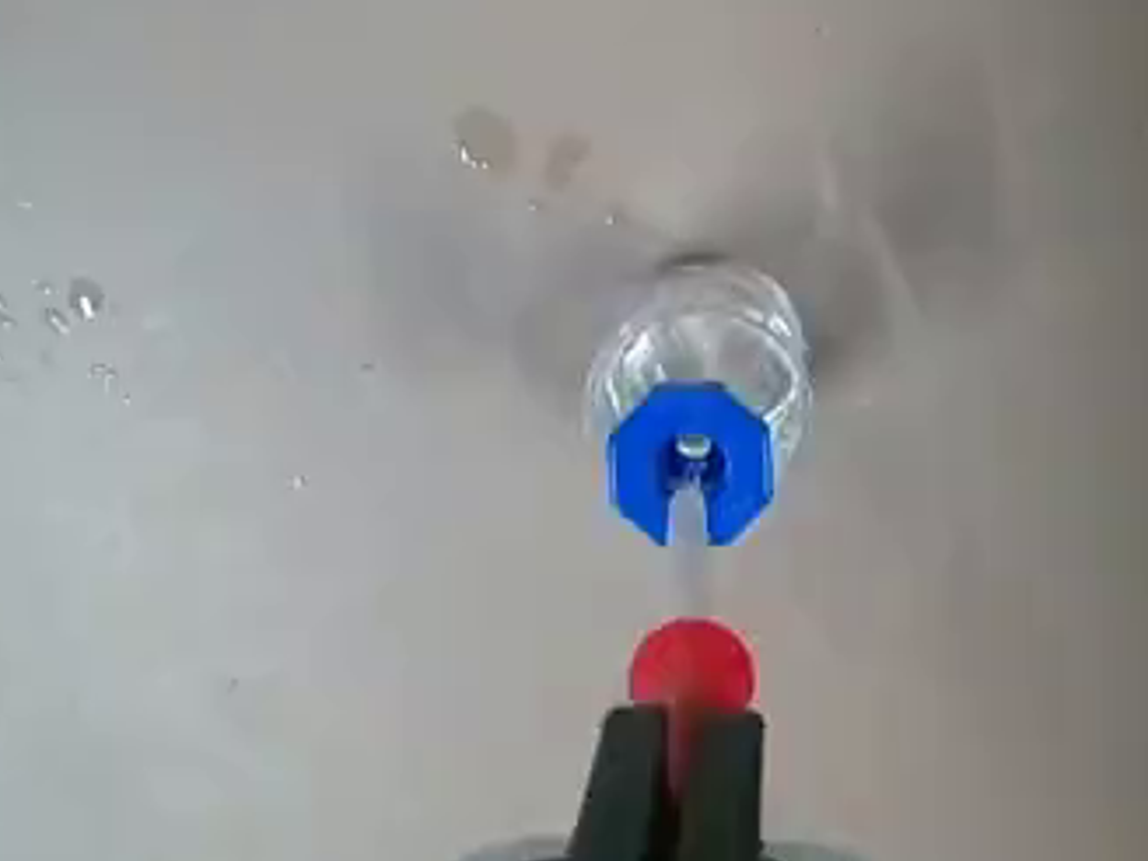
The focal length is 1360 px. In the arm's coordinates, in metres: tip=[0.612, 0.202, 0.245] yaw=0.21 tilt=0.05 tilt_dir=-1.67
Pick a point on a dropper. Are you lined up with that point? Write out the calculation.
Dropper: pixel (691, 670)
Spot straight below the gripper: (735, 455)
Offset right in the picture ≈ 0.000 m
Offset up in the picture ≈ 0.008 m, after correcting for the viewing angle (in raw pixels, the point is below the landing spot)
Picture right, in the arm's axes = (cos(yaw), sin(yaw)) = (cos(0.21), sin(0.21)) = (0.978, 0.208)
Picture up, in the arm's axes = (-sin(yaw), cos(yaw)) = (-0.208, 0.978)
Move = offset right * picture right + offset up * picture up = 0.000 * (0.978, 0.208) + 0.008 * (-0.208, 0.978) = (-0.002, 0.008) m
New position = tip + move = (0.612, 0.202) + (-0.002, 0.008) = (0.610, 0.210) m
Length of the move = sqrt((-0.002)^2 + 0.008^2) = 0.008 m
Lined up (within 0.02 m)? 0.008 < 0.02, so yes
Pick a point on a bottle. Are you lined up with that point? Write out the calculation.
Bottle: pixel (694, 400)
Spot straight below the gripper: (735, 455)
Offset right in the picture ≈ -0.009 m
Offset up in the picture ≈ 0.011 m
Picture right, in the arm's axes = (cos(yaw), sin(yaw)) = (cos(0.21), sin(0.21)) = (0.978, 0.208)
Picture up, in the arm's axes = (-sin(yaw), cos(yaw)) = (-0.208, 0.978)
Move = offset right * picture right + offset up * picture up = -0.009 * (0.978, 0.208) + 0.011 * (-0.208, 0.978) = (-0.011, 0.009) m
New position = tip + move = (0.612, 0.202) + (-0.011, 0.009) = (0.601, 0.211) m
Length of the move = sqrt((-0.011)^2 + 0.009^2) = 0.014 m
Lined up (within 0.02 m)? 0.014 < 0.02, so yes
